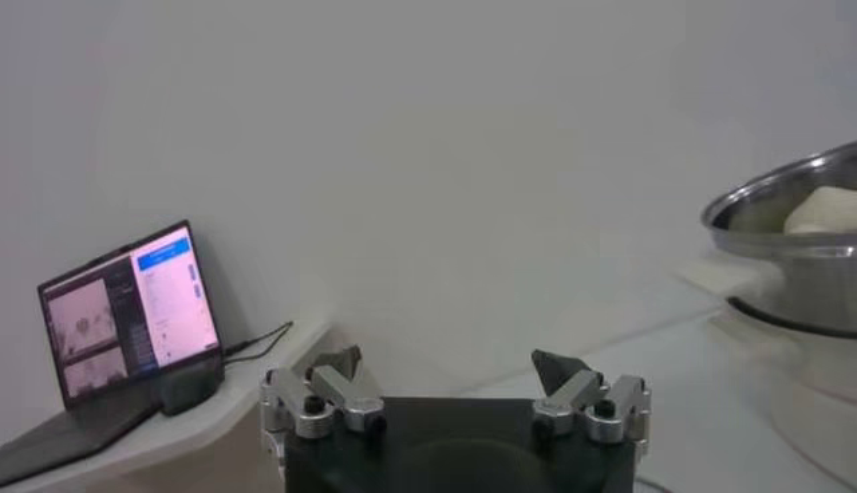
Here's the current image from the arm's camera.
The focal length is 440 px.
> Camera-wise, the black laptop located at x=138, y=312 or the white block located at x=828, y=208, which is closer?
The white block.
